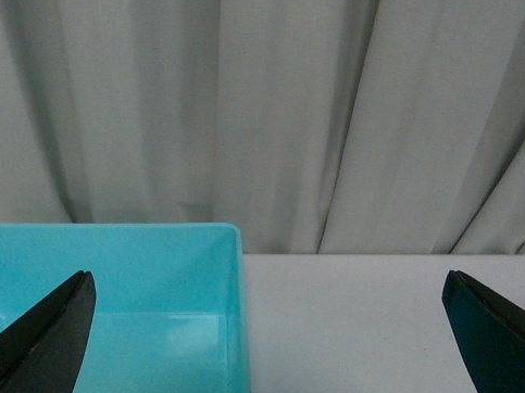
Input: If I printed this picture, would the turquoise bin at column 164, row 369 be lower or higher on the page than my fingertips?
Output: The turquoise bin at column 164, row 369 is lower in the picture.
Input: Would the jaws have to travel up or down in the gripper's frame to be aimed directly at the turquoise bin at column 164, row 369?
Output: It's down in the gripper's frame.
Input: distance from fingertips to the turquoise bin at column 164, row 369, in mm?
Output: Distance is 309 mm.
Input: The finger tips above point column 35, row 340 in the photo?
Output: Yes.
